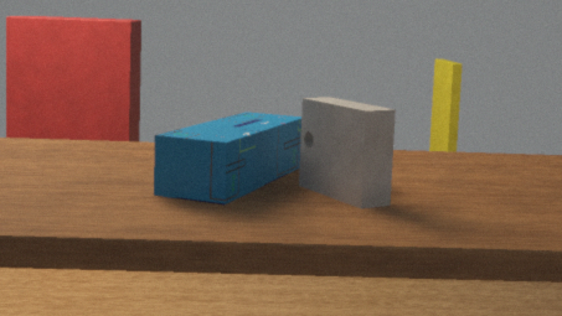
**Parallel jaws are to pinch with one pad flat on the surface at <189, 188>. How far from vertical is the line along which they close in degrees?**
90°

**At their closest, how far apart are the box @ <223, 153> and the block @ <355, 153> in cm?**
3.5 cm

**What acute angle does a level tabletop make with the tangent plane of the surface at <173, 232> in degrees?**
0°

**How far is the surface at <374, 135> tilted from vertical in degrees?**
0°

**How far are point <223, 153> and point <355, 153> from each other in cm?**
14.3 cm

